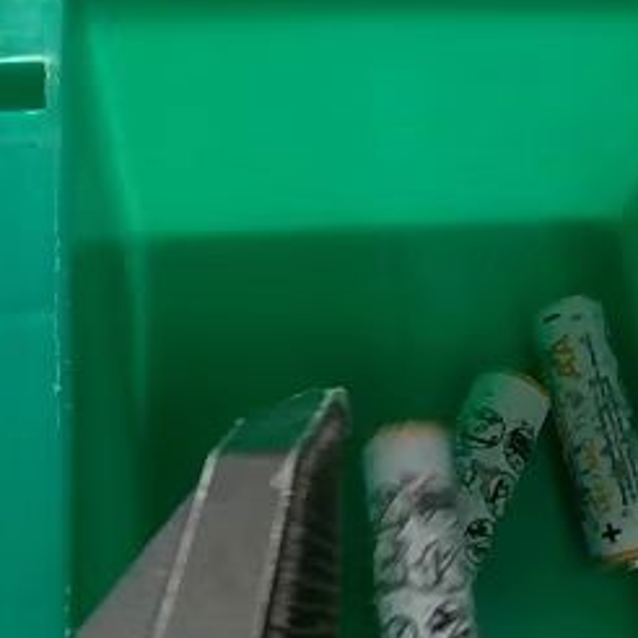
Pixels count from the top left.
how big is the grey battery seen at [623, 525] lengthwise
About 0.053 meters
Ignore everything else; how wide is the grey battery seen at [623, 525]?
About 0.013 meters
